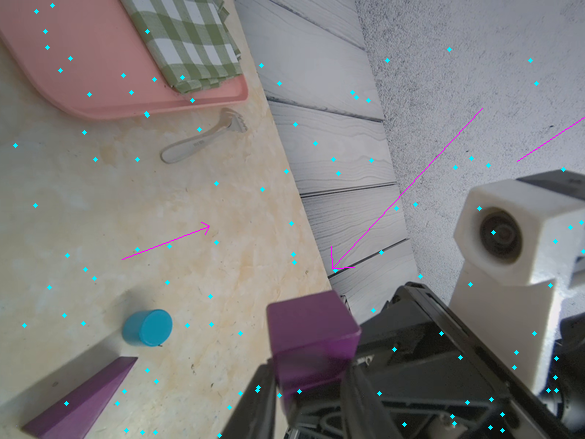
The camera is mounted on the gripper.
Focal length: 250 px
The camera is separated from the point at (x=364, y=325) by 11.9 centimeters.
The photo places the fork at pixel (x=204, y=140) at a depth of 35.2 centimeters.
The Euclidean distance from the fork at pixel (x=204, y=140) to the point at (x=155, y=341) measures 24.5 centimeters.
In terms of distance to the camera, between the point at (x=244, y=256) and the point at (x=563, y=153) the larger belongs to the point at (x=563, y=153).
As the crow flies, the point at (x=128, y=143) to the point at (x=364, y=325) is 27.4 centimeters.
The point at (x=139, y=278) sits 24.2 centimeters from the camera.
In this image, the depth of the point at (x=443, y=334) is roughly 11.3 centimeters.
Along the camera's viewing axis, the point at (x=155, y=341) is 21.2 centimeters out.
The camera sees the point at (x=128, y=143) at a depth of 26.0 centimeters.
